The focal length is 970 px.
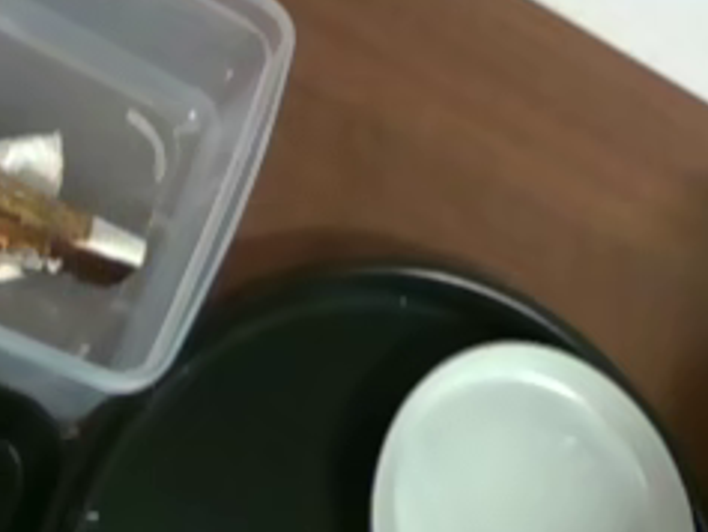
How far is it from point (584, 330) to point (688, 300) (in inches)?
3.56

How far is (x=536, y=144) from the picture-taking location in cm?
59.8

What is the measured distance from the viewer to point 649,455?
52.0cm

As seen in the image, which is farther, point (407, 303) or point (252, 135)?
point (407, 303)

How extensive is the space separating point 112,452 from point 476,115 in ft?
0.98

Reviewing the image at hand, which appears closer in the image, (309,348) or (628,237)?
(309,348)

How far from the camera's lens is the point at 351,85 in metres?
0.55

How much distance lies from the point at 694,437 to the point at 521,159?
194mm

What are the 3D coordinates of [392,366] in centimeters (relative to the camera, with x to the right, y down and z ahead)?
(2.0, 5.1, 49.3)

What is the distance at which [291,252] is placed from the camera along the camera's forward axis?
49.7 centimetres

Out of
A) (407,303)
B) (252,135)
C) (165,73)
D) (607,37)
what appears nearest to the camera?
(252,135)

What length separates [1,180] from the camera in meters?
0.39

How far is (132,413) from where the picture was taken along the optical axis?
1.376ft

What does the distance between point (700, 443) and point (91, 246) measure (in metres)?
0.38

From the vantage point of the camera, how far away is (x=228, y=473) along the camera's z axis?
43.9 cm

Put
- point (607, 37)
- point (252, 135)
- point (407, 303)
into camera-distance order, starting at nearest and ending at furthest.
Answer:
point (252, 135) → point (407, 303) → point (607, 37)

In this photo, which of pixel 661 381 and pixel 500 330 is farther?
pixel 661 381

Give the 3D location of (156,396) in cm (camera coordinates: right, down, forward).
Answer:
(-8.7, 5.8, 43.0)

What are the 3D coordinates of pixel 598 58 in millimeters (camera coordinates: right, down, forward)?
(164, -139, 651)

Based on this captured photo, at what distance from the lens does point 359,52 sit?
22.20 inches

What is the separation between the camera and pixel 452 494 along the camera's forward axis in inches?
19.00

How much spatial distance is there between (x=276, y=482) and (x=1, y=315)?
143 millimetres

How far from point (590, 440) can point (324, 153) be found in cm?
21.1
